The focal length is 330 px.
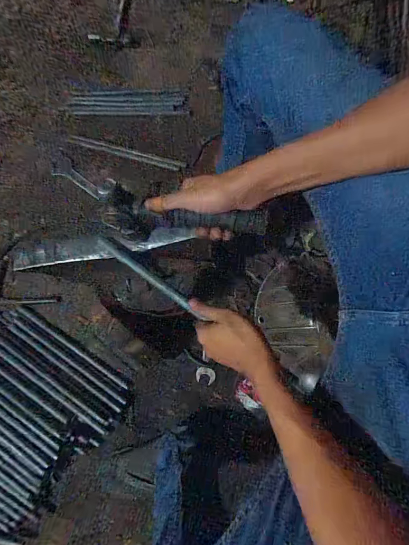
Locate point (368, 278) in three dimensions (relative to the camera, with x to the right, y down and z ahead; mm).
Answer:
(188, 7, 380)

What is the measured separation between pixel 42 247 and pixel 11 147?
156 mm

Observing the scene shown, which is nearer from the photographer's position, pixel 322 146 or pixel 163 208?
pixel 322 146

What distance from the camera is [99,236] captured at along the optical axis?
0.482m

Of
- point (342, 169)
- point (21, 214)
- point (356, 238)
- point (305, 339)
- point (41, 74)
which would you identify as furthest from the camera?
point (305, 339)

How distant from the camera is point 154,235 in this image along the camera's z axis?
492mm

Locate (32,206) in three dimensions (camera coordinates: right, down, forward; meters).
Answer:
(-0.235, -0.090, 0.452)

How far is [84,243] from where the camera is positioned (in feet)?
1.601

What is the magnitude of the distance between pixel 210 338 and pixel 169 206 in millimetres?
170

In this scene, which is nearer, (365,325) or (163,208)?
(365,325)

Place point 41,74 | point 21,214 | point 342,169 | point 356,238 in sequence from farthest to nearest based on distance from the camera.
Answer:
point 21,214 → point 356,238 → point 342,169 → point 41,74

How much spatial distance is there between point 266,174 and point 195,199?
0.280 ft

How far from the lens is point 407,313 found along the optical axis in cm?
34.2

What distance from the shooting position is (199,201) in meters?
0.385

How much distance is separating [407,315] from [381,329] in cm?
2.9

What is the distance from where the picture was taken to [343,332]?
37.3 centimetres

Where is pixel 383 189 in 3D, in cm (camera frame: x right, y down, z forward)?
(20.1, -9.3, 37.1)

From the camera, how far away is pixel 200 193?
1.259 feet

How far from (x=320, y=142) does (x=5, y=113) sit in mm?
328

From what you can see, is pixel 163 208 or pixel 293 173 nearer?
pixel 293 173

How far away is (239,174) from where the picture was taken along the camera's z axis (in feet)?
1.224

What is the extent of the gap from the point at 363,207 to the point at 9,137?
41.0 cm

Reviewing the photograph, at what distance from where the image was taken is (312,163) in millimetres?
353
